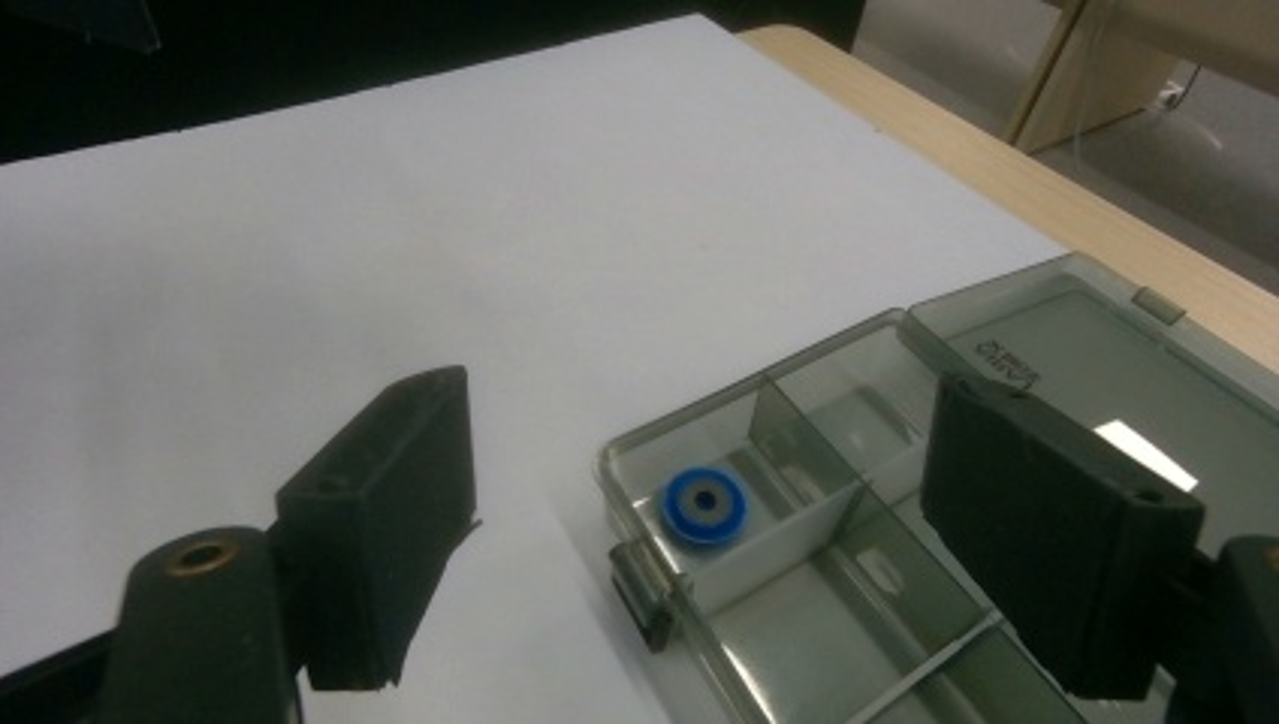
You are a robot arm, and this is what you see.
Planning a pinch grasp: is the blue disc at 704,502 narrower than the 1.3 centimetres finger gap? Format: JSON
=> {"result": false}
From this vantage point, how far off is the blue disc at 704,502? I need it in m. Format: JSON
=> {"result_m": 0.233}
